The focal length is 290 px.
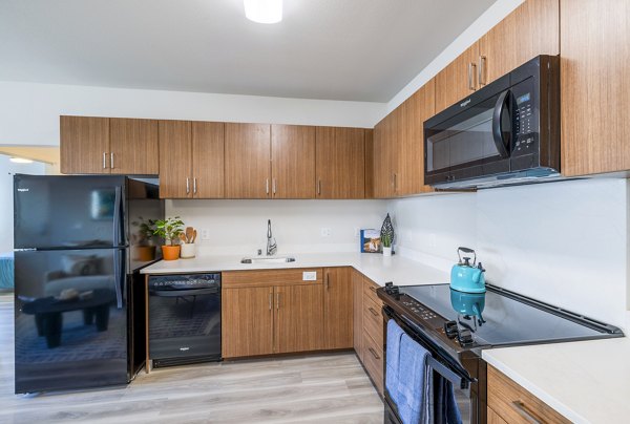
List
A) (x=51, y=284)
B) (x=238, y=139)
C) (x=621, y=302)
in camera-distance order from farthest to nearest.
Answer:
(x=238, y=139), (x=51, y=284), (x=621, y=302)

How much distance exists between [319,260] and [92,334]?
1.83 m

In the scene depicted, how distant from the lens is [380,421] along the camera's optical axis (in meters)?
1.86

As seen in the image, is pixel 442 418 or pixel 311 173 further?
pixel 311 173

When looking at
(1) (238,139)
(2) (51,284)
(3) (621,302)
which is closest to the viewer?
(3) (621,302)

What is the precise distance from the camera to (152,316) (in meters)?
2.39

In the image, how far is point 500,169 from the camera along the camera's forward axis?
1131mm

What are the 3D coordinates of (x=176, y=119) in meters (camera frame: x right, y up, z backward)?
(-1.39, 0.94, -2.95)

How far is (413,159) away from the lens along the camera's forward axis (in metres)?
2.05

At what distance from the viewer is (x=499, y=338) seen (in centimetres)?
103

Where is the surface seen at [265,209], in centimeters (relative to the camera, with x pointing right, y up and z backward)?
(-53, 3, -311)

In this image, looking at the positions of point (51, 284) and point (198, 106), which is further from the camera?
point (198, 106)

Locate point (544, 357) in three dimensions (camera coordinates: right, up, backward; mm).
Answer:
(711, -450, -907)

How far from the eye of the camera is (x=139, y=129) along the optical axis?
261 cm

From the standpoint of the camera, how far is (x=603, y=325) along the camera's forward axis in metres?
1.12

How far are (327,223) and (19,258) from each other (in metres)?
2.52

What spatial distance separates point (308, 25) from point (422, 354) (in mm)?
1971

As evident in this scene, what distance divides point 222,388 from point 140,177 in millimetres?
1959

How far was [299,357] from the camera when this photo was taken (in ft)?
8.64

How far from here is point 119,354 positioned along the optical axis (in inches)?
86.6

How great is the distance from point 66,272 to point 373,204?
2771mm

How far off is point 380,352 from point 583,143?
1579mm

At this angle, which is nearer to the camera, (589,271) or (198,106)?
(589,271)
